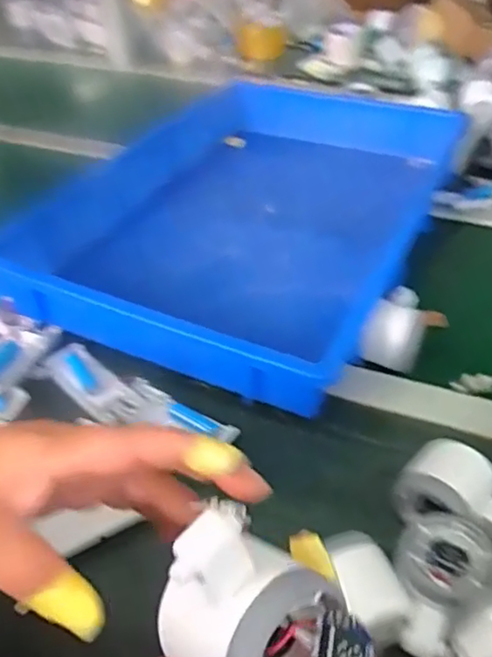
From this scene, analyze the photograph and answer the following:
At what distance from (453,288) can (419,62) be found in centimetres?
45.0

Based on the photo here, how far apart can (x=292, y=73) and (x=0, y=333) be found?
80.6 centimetres

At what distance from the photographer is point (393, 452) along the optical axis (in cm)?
50.6

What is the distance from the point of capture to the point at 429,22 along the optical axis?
3.655ft

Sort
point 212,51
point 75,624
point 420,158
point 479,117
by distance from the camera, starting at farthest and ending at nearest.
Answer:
point 212,51, point 479,117, point 420,158, point 75,624

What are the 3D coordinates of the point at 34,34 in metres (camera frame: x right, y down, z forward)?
(-0.476, -0.661, 1.439)

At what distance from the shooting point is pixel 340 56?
3.823ft

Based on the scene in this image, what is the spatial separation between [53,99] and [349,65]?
750 millimetres

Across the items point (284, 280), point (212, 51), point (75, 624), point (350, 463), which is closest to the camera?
point (75, 624)

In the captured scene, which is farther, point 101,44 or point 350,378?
point 101,44

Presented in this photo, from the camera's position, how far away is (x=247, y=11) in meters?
1.337

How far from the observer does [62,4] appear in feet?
4.634

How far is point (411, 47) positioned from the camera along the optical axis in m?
1.155

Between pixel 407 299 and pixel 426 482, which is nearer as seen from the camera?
pixel 426 482

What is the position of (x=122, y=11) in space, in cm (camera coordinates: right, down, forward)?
(-25.5, -65.7, 132.4)

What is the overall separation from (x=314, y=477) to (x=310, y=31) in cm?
100.7

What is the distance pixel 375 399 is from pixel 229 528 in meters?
0.352

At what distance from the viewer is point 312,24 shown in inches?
49.53

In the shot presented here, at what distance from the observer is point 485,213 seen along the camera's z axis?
0.764m

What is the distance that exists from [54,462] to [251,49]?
1.116 metres

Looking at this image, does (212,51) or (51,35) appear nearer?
(212,51)

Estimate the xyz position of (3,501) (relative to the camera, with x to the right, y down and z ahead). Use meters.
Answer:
(-0.098, 0.070, 0.251)

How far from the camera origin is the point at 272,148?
0.919 metres
